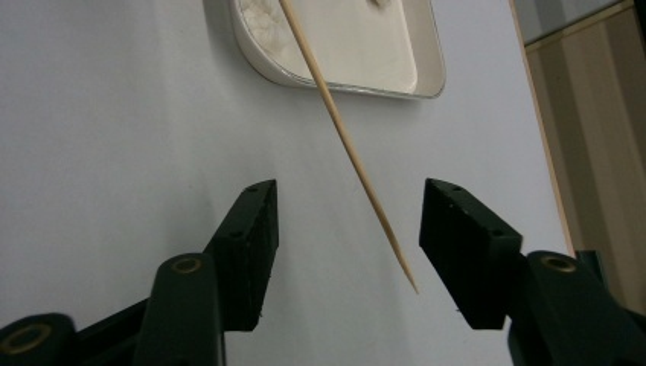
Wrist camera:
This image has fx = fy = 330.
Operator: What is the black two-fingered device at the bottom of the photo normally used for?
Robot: Gripping and holding objects
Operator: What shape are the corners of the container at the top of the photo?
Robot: The corners of the container are rounded.
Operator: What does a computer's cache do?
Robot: It keeps often-used data close at hand so it can be reached faster.
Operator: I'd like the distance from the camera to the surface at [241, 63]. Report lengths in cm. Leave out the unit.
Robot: 14.5
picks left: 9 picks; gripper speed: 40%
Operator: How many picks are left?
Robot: 9 picks
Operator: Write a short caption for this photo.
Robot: Pointed stick between open gripper fingers
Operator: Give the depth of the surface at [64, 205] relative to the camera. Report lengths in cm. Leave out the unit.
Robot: 9.7
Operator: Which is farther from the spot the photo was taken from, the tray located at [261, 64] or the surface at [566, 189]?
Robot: surface at [566, 189]
